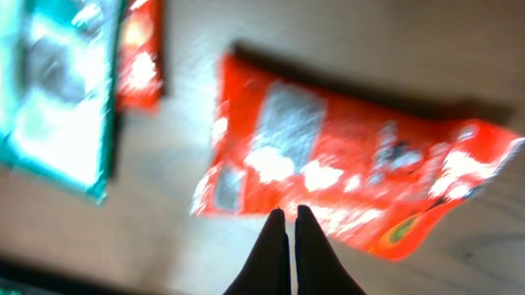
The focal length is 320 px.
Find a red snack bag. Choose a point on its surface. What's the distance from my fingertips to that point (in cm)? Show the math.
Where the fingertips would meet: pixel (282, 233), depth ≈ 9.5 cm
Red snack bag: pixel (317, 149), depth ≈ 17.3 cm
Forward = object depth − fingertip depth = 17.3 − 9.5 = 7.8 cm
Right of the fingertips ≈ 1.9 cm
Down from the fingertips ≈ -1.6 cm
Straight-line distance = √(forward² + right² + down²) = √(7.8² + 1.9² + (-1.6)²) = 8.2 cm
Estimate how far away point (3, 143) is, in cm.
21.9
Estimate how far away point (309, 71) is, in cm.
18.4
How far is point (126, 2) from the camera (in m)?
0.162
